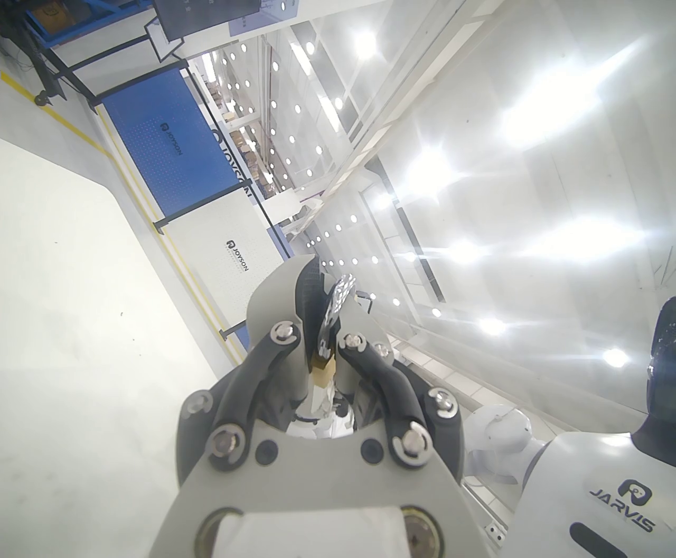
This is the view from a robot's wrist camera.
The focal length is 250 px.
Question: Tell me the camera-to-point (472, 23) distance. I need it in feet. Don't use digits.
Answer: Ten feet

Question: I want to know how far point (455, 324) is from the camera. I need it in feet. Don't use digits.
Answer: Twenty-one feet

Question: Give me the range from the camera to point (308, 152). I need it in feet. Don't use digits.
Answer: Twenty-three feet

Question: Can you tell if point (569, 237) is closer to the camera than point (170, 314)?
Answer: No

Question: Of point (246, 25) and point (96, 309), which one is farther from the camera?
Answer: Point (246, 25)

